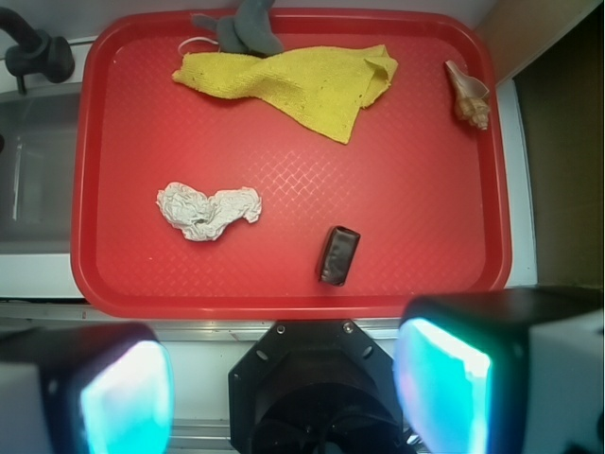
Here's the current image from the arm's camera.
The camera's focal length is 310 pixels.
> How far is the surface at (312, 38) from me, looking through this camera? Report lengths in cm.
30.9
> Estimate the camera's range to the red tray seen at (114, 113). Report lengths in cm.
30.0
> For this image, determine the depth of the surface at (377, 18). Report lengths in cm.
29.5
> Say the depth of the surface at (150, 139). Report lengths in cm.
29.8
> How much distance separates the camera from the surface at (210, 173)? Report lengths in cm.
29.5
> Depth to the surface at (308, 174), please. Report lengths in cm.
29.6
> How far back from the lens is the surface at (135, 177)? Report lengths in cm.
29.5
